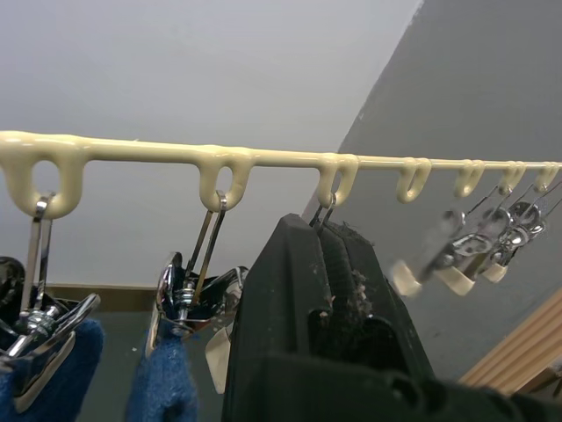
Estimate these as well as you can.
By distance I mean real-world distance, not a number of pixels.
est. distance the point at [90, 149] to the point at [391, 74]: 90.9 centimetres.
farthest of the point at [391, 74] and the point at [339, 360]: The point at [391, 74].
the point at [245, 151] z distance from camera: 10.4 centimetres.
